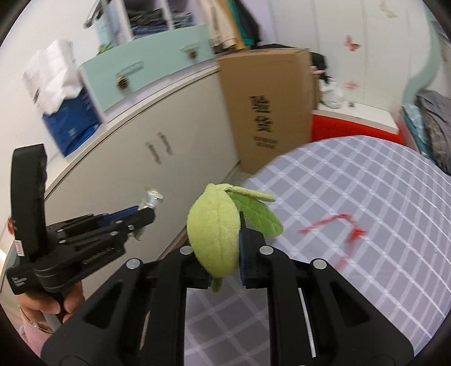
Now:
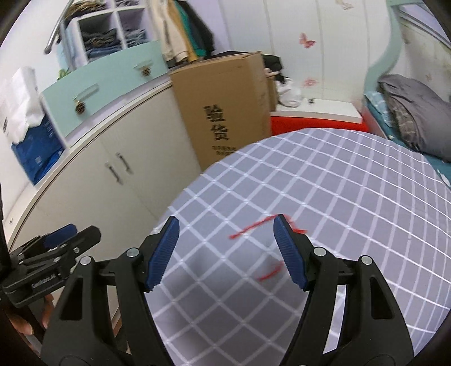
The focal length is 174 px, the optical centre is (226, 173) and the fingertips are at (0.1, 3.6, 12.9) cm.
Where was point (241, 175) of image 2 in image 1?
[306, 172]
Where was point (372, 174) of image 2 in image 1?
[414, 190]
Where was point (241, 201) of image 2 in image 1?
[308, 198]
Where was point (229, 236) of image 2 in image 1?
[298, 230]
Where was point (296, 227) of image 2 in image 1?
[358, 227]
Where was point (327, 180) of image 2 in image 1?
[381, 189]
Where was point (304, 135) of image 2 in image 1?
[359, 141]
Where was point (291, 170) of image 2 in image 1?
[352, 174]
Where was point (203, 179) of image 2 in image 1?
[269, 171]
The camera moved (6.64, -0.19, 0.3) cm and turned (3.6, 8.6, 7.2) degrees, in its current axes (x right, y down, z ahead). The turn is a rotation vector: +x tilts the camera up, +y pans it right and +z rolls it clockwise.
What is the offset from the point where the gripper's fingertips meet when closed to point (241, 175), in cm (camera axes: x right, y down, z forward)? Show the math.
In image 1: (306, 172)
Lens distortion: too large to triangulate
Estimated depth ~ 26.9 cm
Right of the camera = (x - centre x) * depth / focal length = (241 - 226) * 26.9 / 174 = 2.3 cm
Down from the camera = (y - centre y) * depth / focal length = (175 - 173) * 26.9 / 174 = 0.3 cm
Offset = (right, down, depth) - fingertips = (2.3, 0.3, 26.9) - (0.1, 3.6, 12.9) = (2.2, -3.3, 14.0) cm
Would closing now pinch that exact spot? no
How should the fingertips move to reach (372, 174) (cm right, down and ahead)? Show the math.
In image 1: (414, 190)
Lens distortion: too large to triangulate
Estimated depth ~ 20.3 cm
Right of the camera ~ 23.1 cm
Down from the camera ~ 0.2 cm
Offset = (right, down, depth) - fingertips = (23.1, 0.2, 20.3) - (0.1, 3.6, 12.9) = (23.0, -3.4, 7.4) cm
Would closing now pinch that exact spot? no
